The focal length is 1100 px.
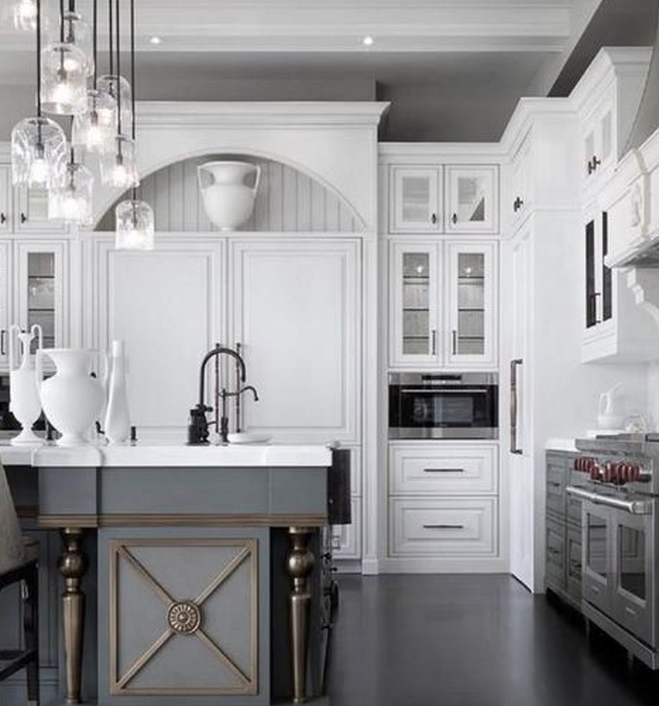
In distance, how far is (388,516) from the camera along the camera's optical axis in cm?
675

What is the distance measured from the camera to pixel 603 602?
4.51 m

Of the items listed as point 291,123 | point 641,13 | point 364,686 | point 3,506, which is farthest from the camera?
point 291,123

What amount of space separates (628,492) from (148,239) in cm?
211

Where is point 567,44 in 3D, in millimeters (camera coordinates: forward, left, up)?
(6237, -1362, 1761)

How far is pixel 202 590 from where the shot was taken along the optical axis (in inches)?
128

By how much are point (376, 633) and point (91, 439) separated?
1.84 meters

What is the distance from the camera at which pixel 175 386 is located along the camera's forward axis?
672 centimetres

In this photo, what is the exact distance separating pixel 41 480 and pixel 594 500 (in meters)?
2.37

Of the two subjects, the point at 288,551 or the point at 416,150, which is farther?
the point at 416,150

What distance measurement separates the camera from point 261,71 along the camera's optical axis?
699 cm

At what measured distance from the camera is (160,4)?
6230 mm

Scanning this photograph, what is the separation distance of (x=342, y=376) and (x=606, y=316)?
1.92 meters

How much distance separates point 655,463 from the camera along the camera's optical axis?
389cm

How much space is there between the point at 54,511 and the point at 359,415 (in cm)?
358

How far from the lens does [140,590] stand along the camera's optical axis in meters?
3.26

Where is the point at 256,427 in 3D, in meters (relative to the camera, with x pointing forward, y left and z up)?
(6.74, 0.45, -0.45)

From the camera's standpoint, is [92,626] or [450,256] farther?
[450,256]

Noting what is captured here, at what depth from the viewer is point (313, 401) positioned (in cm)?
673

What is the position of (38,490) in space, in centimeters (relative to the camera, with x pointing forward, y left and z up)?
(332, 88, -41)

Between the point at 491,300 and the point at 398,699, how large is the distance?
3.60 meters

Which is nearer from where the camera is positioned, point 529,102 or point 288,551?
point 288,551

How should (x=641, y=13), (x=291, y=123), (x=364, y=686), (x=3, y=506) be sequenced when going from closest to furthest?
(x=3, y=506)
(x=364, y=686)
(x=641, y=13)
(x=291, y=123)
